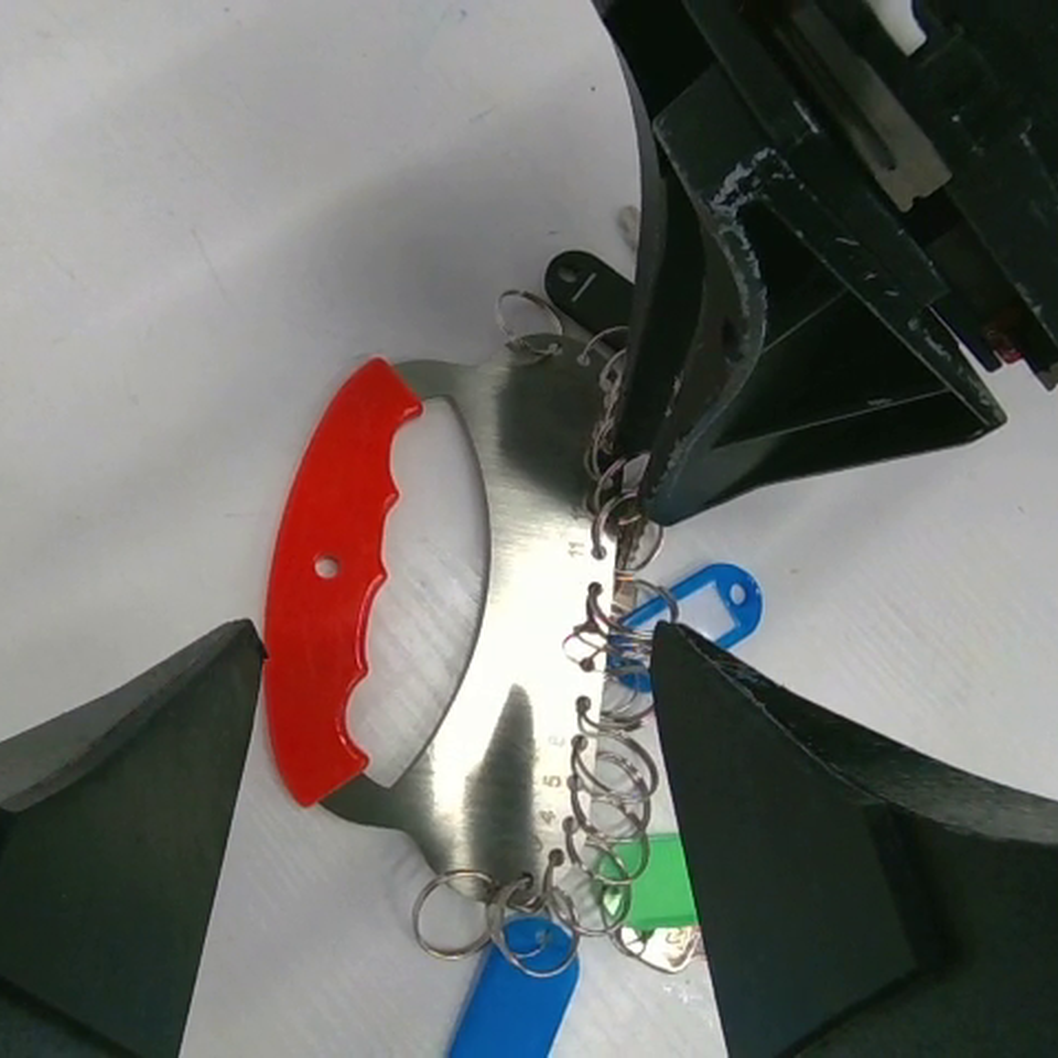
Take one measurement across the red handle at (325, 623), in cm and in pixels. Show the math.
Real size ≈ 11.4 cm
Edges: (298, 801), (365, 364)
Size in the image = √((365 - 298)² + (801 - 364)²) = 442 px
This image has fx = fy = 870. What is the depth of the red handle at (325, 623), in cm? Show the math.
Distance = focal length × real size / size in the image = 870 × 11.4 / 442 = 22.4 cm
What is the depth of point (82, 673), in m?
0.21
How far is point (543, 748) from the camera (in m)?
0.22
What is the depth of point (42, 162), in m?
0.24
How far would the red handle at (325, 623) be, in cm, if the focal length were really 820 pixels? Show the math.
Distance = focal length × real size / size in the image = 820 × 11.4 / 442 = 21.1 cm
